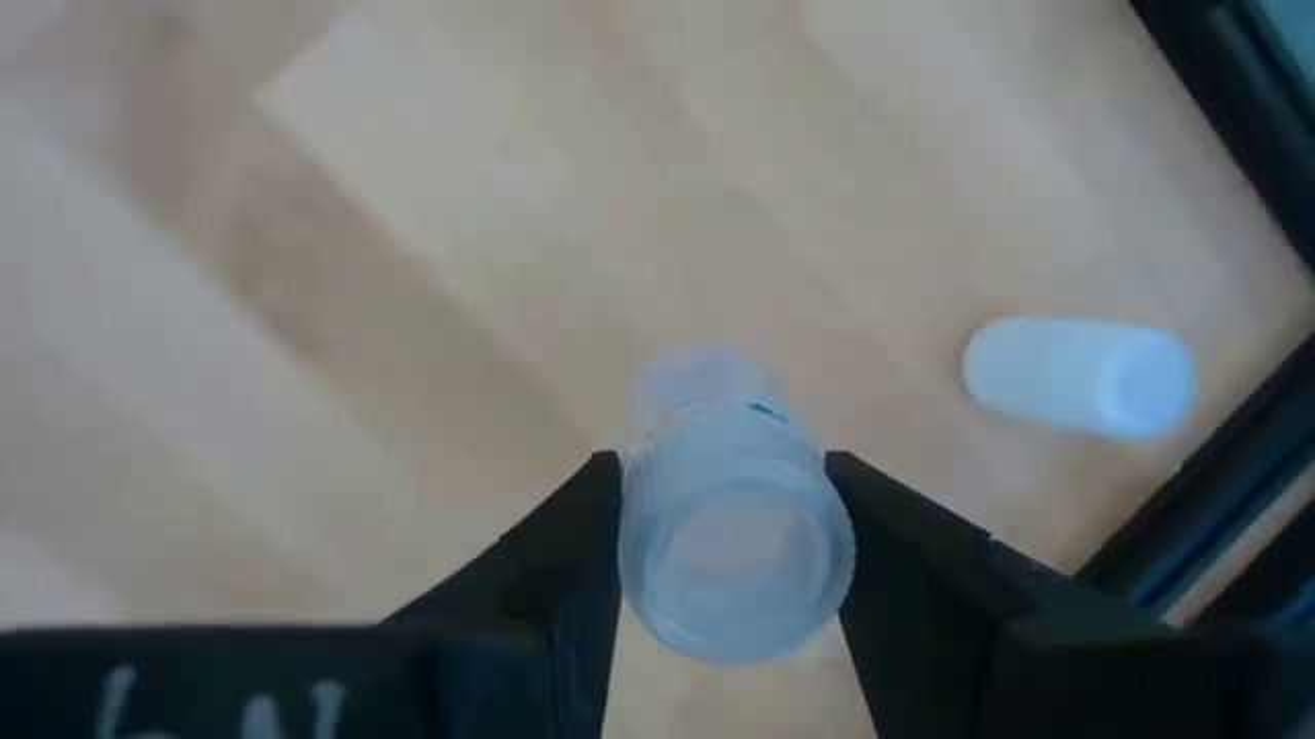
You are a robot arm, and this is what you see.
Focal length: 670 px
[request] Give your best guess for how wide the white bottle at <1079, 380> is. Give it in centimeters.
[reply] 3.3 cm.
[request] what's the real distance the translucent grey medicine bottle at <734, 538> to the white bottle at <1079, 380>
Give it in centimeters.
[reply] 15.1 cm.
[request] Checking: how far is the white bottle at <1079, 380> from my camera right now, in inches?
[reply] 7.4 in.
